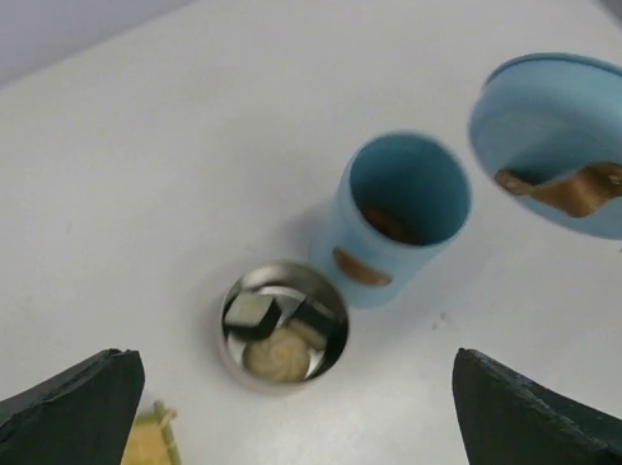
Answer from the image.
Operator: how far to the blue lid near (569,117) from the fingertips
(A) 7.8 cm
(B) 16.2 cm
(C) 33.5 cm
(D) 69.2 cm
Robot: B
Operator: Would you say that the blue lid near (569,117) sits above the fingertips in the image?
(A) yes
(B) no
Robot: A
